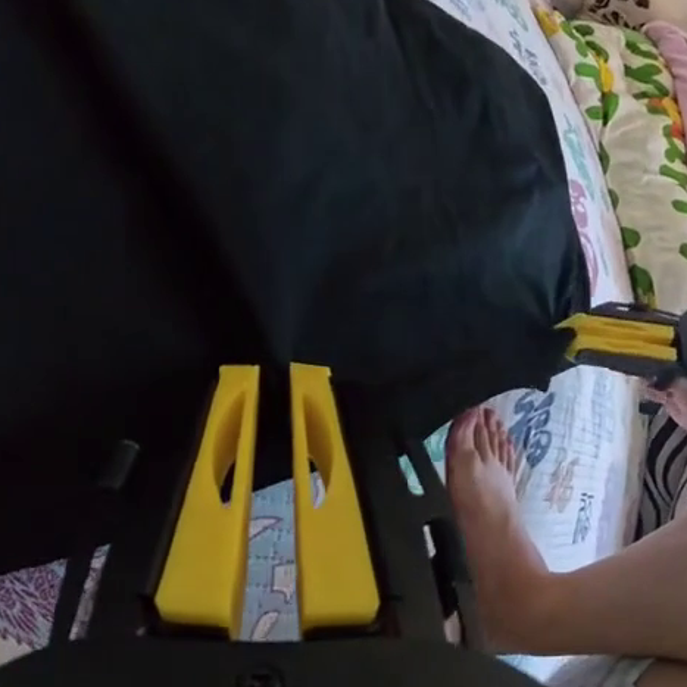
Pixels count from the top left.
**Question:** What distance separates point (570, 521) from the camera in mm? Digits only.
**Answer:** 440

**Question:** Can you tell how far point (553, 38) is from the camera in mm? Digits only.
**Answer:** 786

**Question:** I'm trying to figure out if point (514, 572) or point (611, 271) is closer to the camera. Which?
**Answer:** point (514, 572)

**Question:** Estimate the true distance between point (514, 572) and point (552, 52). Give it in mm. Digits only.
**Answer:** 1060

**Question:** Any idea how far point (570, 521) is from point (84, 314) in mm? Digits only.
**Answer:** 535

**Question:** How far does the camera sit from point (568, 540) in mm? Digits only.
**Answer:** 438

